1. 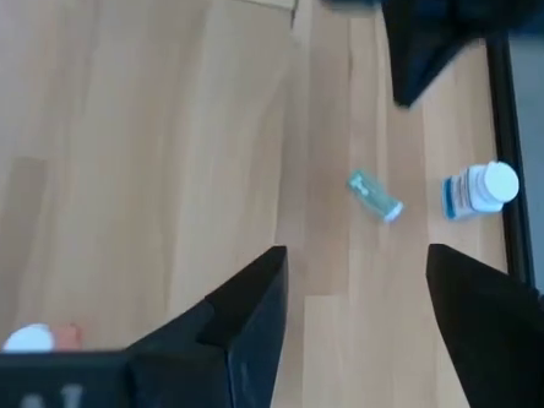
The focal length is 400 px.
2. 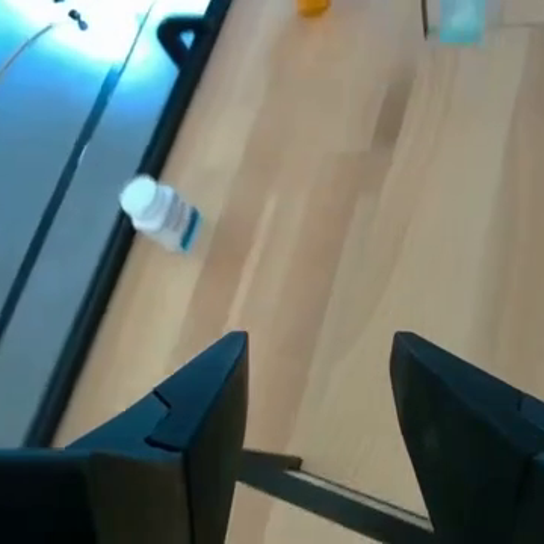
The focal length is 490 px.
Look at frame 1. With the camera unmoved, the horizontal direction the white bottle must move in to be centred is left.
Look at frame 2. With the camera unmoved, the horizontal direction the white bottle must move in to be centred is right.
